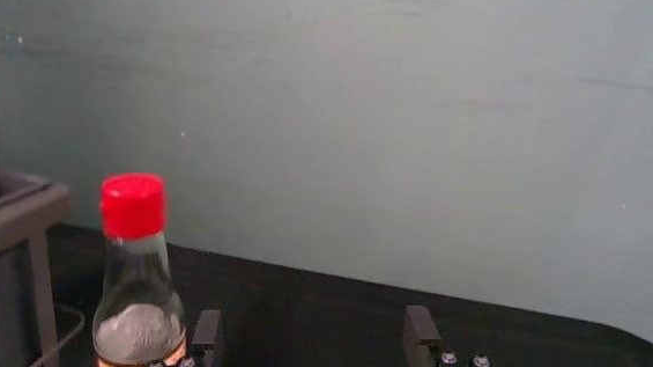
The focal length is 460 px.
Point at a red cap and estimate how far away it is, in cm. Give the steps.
Pixel: (133, 197)
Endpoints: (132, 174), (132, 239)
Apparent size = 239 − 174 = 65 px
Physical size ≈ 3.1 cm
Distance = focal length × physical size ÷ apparent size = 460 × 3.1 ÷ 65 = 21.9 cm
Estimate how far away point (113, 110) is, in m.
0.826
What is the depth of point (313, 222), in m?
0.799
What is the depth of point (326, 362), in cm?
35.4
